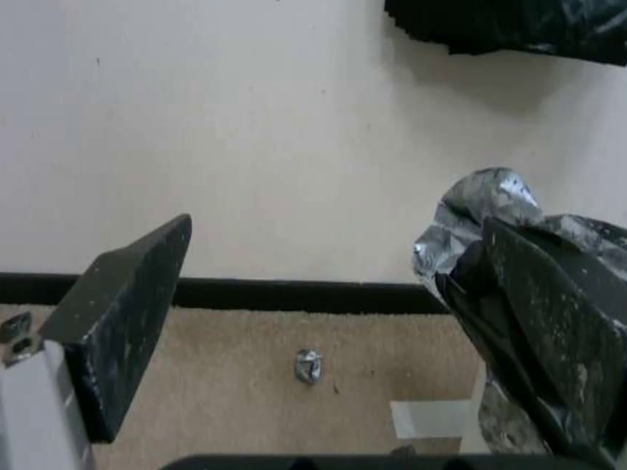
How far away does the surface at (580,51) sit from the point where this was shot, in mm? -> 440 millimetres
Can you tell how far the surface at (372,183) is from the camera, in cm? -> 61.1 centimetres
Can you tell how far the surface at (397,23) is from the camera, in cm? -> 48.0 centimetres
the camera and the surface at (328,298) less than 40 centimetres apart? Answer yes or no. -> no
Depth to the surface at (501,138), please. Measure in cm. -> 58.0 centimetres
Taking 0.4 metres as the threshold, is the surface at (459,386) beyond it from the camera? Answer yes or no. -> yes
